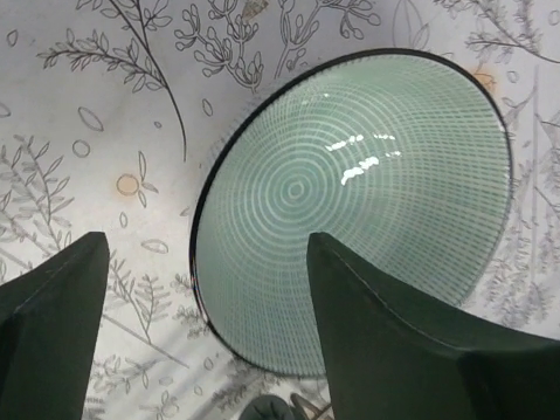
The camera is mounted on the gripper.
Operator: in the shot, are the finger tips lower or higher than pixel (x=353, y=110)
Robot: Lower.
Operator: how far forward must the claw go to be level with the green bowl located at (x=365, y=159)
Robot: ~45 mm.
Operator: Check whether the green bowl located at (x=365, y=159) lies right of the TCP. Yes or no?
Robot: Yes.
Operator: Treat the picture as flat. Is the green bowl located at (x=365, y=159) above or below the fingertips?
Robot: Above.
